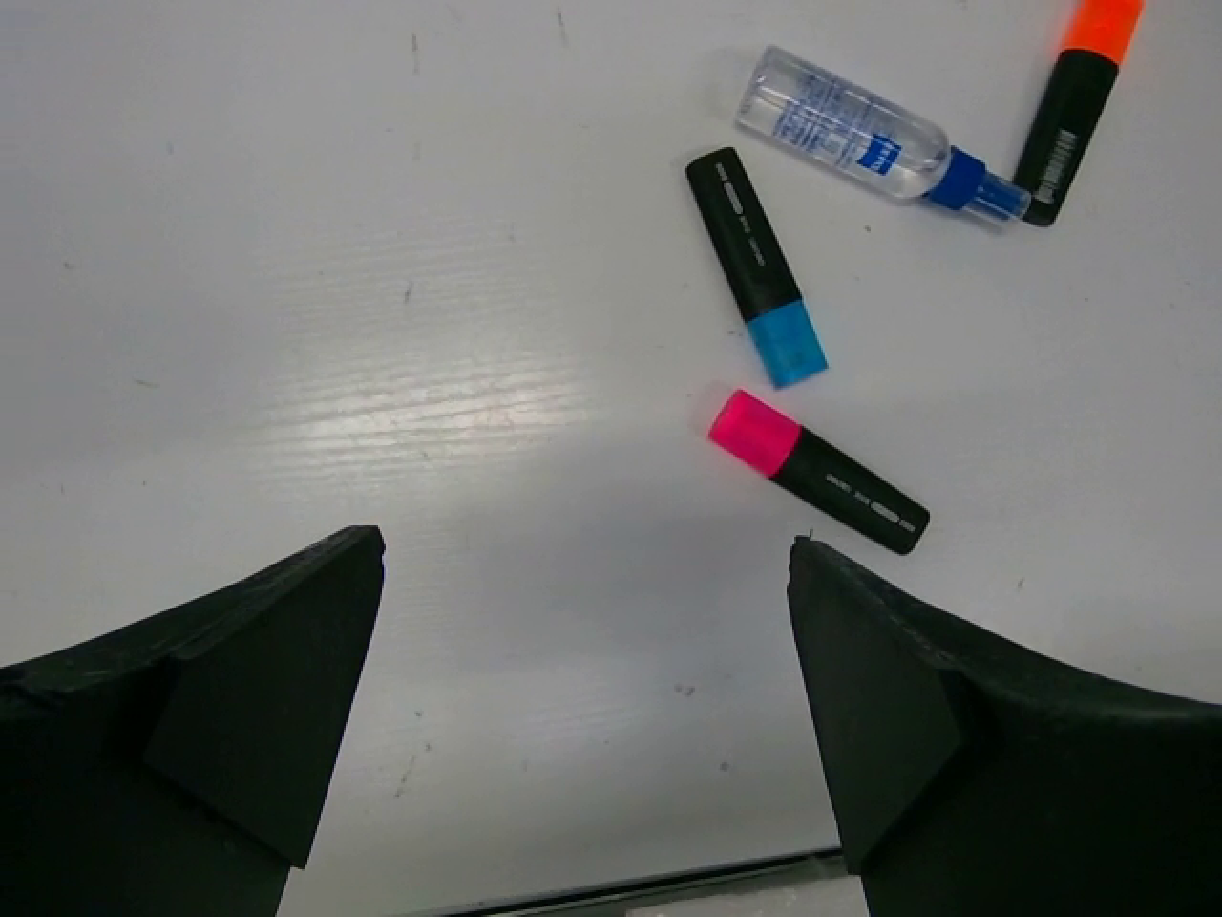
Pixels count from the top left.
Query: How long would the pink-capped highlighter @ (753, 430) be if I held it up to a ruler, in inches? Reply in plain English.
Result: Measured along its longest side, the pink-capped highlighter @ (753, 430) is about 4.1 inches.
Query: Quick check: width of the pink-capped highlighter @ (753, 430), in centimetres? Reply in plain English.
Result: The true width of the pink-capped highlighter @ (753, 430) is 2.6 centimetres.
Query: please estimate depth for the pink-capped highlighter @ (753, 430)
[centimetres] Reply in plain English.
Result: Relative to the camera, the pink-capped highlighter @ (753, 430) sits at a depth of 31.8 centimetres.
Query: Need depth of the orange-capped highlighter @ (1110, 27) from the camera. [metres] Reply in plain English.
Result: The orange-capped highlighter @ (1110, 27) sits 0.325 metres from the camera.
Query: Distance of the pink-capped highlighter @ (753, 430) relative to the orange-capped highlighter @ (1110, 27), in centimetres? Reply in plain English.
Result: The orange-capped highlighter @ (1110, 27) and the pink-capped highlighter @ (753, 430) sit about 23.8 centimetres from each other.
